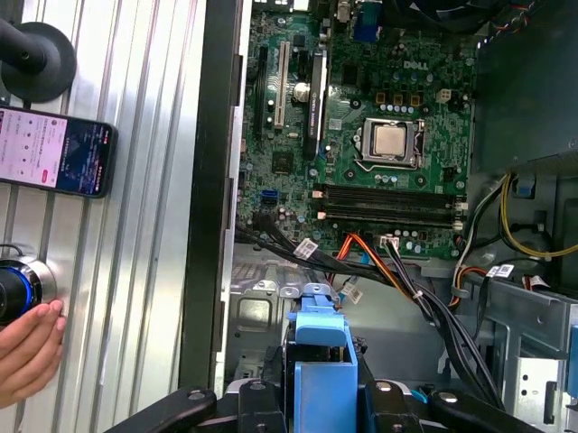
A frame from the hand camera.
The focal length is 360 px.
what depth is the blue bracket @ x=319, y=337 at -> 13.7cm
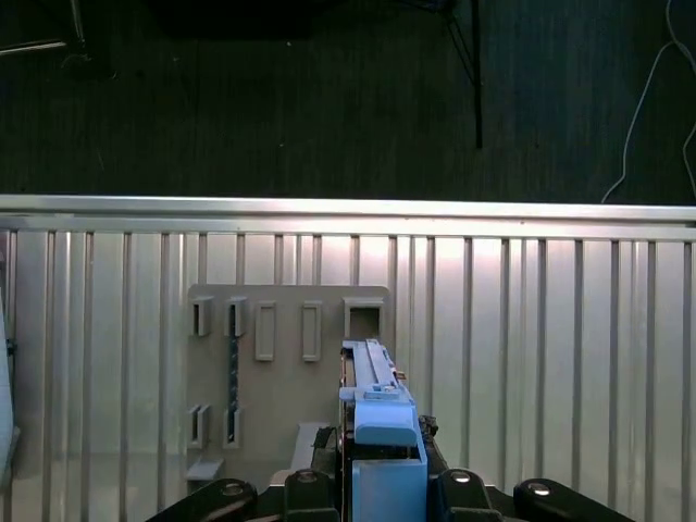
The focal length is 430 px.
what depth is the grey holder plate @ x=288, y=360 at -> 43.8cm
